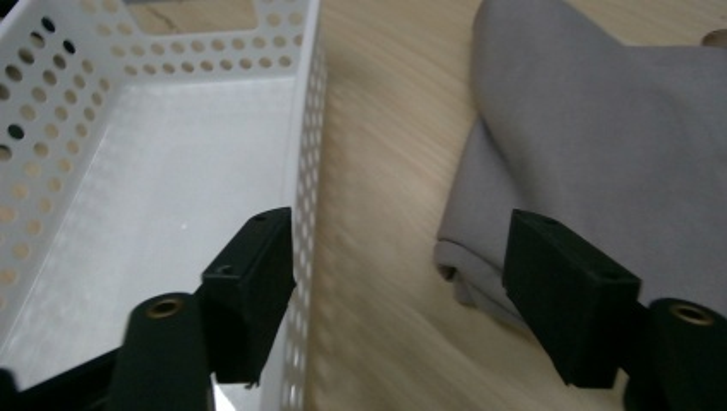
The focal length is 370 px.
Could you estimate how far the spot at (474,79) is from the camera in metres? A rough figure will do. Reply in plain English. Looks like 0.24 m.
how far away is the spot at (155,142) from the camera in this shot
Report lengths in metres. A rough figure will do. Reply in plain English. Around 0.25 m.
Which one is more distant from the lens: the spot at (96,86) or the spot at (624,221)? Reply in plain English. I think the spot at (96,86).
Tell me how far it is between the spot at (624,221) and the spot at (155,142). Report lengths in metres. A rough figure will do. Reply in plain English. Roughly 0.27 m in a straight line.
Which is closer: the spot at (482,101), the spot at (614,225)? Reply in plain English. The spot at (614,225) is the nearer one.
